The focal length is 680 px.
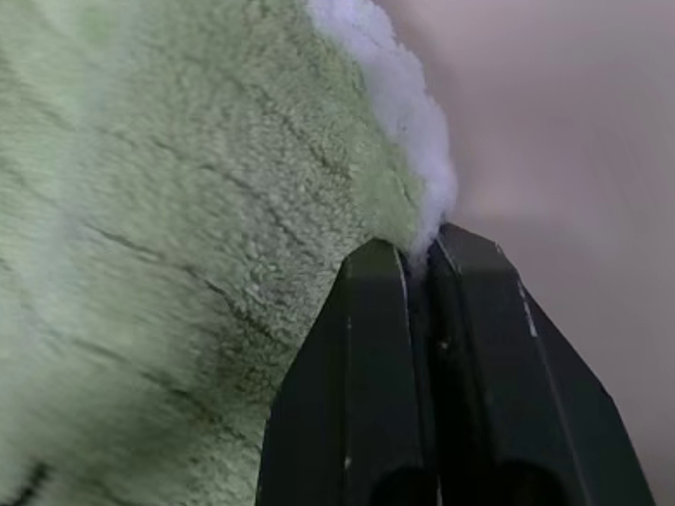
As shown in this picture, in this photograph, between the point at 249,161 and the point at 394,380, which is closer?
the point at 394,380

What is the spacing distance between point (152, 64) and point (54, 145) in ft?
0.07

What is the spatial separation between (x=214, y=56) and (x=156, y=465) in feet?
0.18

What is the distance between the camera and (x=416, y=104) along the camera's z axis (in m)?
0.09

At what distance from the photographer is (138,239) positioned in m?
0.09

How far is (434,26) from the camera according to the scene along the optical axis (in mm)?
97

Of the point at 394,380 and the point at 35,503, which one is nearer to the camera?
the point at 394,380

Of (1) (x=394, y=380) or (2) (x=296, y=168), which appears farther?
(2) (x=296, y=168)

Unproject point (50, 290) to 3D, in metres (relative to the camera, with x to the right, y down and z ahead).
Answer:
(-0.040, 0.005, 0.096)

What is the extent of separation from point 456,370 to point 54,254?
0.197 ft

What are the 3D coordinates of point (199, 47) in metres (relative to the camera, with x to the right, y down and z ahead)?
(-0.020, -0.029, 0.096)

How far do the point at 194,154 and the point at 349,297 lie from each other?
3.4 cm

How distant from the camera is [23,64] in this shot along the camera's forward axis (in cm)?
10.8

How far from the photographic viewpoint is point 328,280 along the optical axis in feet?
0.29

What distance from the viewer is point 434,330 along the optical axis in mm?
77

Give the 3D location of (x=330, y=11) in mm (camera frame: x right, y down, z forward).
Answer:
(-1, -33, 90)

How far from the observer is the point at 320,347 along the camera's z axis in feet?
0.23

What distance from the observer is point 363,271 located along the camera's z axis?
0.256ft

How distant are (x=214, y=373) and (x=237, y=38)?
46 millimetres

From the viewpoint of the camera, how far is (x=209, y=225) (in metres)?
0.09

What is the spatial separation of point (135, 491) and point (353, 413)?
4.1 centimetres
